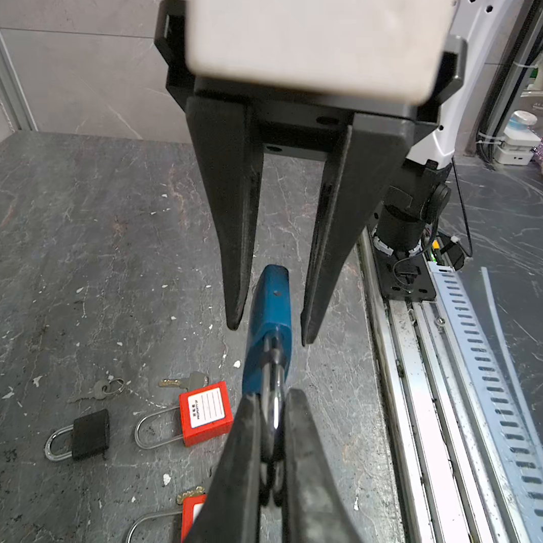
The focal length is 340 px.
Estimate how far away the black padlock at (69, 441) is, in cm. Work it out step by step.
Real size: about 5.9 cm
Edges: (44, 450), (109, 428)
Size in the image = sqrt((109 - 44)^2 + (450 - 428)^2) = 69 px
Distance = focal length * real size / size in the image = 340 * 5.9 / 69 = 29.1 cm
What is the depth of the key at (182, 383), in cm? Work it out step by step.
Real size: about 4.3 cm
Edges: (166, 387), (208, 377)
Size in the image = sqrt((208 - 166)^2 + (387 - 377)^2) = 43 px
Distance = focal length * real size / size in the image = 340 * 4.3 / 43 = 34.0 cm
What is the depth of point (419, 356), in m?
0.390
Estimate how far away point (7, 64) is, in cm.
71.4
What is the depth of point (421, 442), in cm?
32.3
